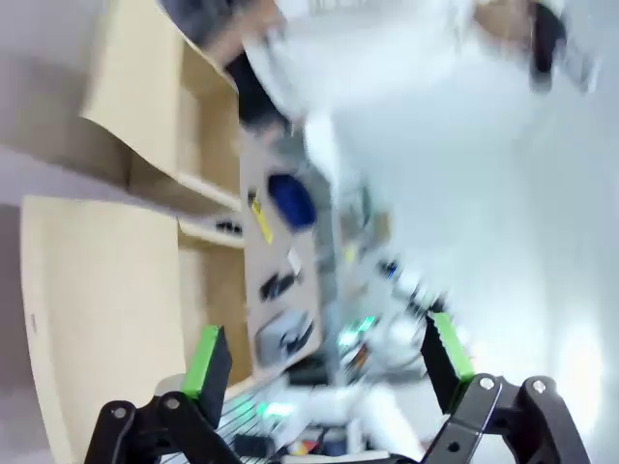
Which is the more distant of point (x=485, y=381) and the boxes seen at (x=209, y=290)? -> Farther: the boxes seen at (x=209, y=290)
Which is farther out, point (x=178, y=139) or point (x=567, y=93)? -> Point (x=567, y=93), it's more distant.
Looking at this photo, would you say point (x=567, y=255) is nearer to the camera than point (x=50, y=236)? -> no
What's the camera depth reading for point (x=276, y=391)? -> 1096 millimetres or so.
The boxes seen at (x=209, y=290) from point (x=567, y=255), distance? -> Roughly 3617 millimetres in a straight line.
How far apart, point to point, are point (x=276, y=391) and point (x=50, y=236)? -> The distance is about 999 millimetres.
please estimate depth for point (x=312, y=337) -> Looks like 1110 millimetres.
